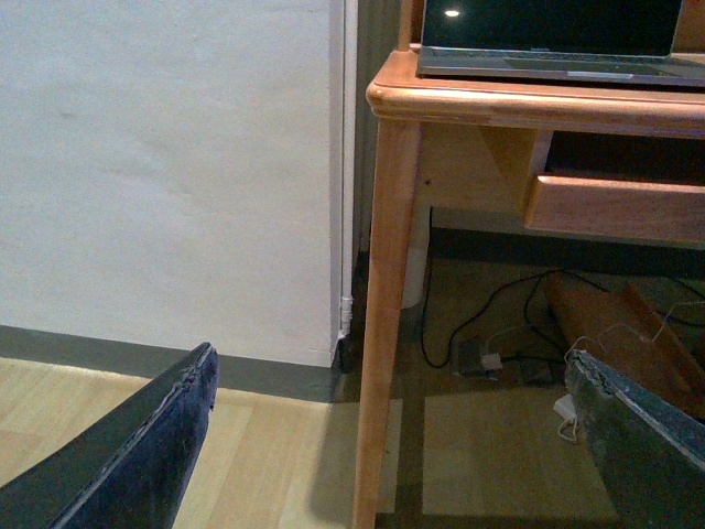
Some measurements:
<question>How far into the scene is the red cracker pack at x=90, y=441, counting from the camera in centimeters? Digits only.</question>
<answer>Not in frame.</answer>
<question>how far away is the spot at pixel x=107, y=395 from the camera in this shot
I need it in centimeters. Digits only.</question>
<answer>103.0</answer>
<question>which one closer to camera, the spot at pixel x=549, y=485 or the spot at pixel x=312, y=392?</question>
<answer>spot at pixel x=549, y=485</answer>
